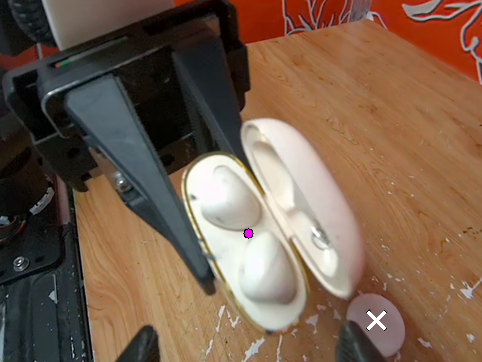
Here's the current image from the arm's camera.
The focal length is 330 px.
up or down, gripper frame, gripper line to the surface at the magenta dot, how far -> Up 0.023 m.
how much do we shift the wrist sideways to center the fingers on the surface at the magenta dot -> Right 0.001 m.
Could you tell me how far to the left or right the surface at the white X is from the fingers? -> Right 0.114 m.
